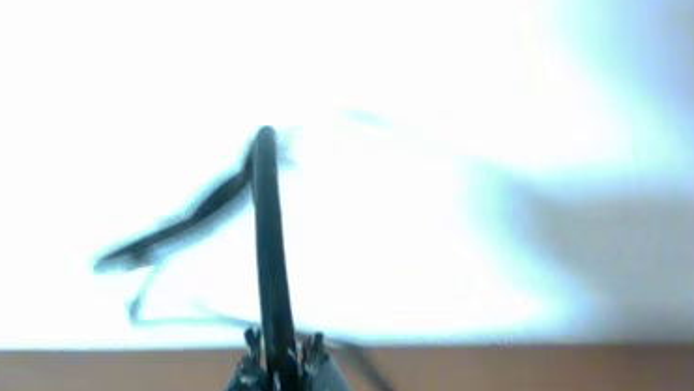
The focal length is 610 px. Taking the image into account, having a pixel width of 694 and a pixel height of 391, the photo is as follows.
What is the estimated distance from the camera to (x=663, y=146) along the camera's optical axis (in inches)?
8.39

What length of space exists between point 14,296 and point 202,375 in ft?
0.38

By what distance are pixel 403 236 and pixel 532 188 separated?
0.05 meters

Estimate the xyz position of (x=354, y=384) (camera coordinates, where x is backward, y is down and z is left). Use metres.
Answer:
(-0.311, 0.096, -0.003)

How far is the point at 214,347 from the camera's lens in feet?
1.11

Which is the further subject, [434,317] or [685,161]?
[434,317]

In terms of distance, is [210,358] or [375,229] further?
[210,358]

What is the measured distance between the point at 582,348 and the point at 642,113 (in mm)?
135

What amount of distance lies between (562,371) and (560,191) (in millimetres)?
106

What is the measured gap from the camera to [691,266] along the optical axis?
26.0cm

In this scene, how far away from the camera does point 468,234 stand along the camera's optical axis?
9.94 inches

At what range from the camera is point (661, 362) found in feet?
0.95

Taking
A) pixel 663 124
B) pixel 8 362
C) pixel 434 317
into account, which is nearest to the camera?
pixel 663 124

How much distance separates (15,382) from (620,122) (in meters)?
0.35

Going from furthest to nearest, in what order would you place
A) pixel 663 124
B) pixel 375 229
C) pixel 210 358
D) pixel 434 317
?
pixel 210 358, pixel 434 317, pixel 375 229, pixel 663 124

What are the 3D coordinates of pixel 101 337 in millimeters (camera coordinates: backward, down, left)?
(-348, 85, 146)

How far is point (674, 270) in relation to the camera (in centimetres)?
26.4

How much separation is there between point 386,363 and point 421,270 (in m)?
0.07

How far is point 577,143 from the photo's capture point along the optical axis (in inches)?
8.48

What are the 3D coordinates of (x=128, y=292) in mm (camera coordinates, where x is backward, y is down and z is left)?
(-310, 52, 116)

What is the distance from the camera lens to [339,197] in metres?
0.24

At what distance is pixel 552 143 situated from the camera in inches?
8.52
